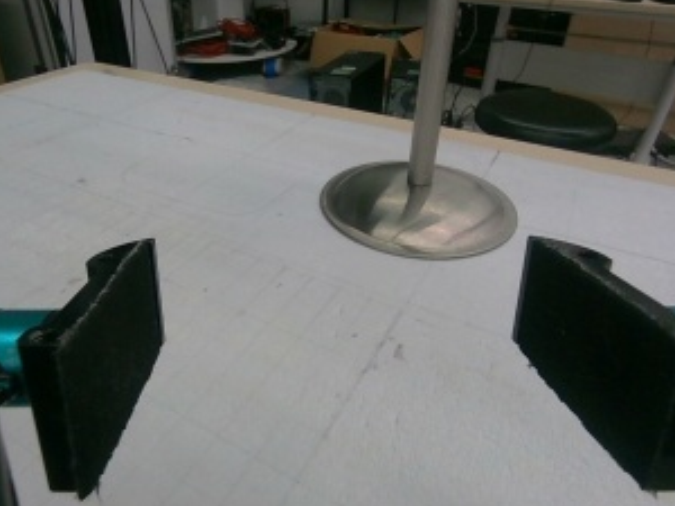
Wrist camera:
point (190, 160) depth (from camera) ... 44 cm
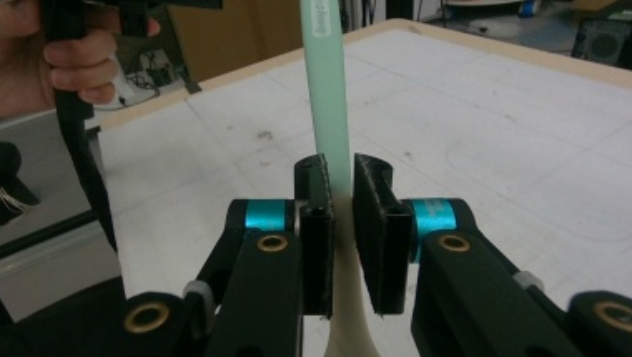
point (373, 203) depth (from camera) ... 8 cm
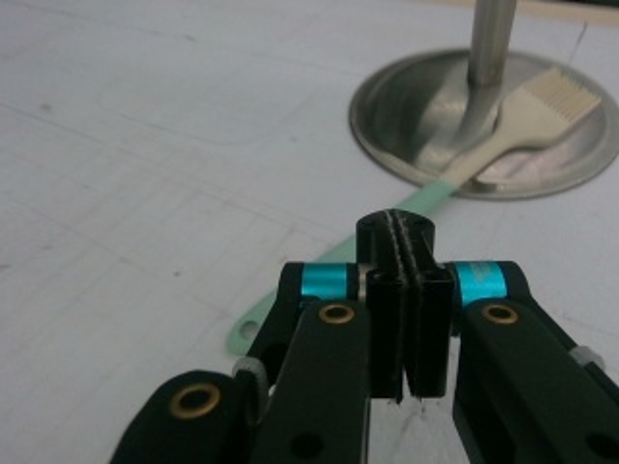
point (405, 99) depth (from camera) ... 24 cm
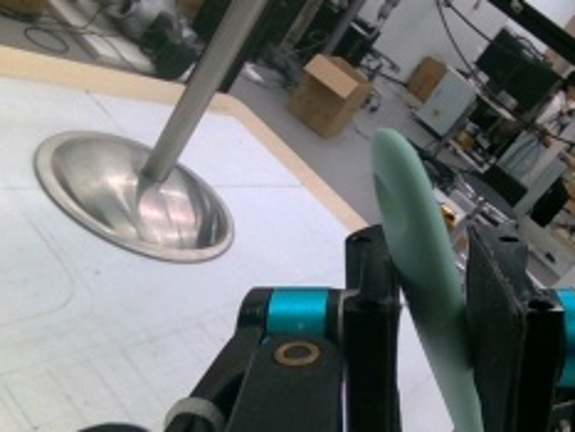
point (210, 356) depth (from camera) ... 33 cm
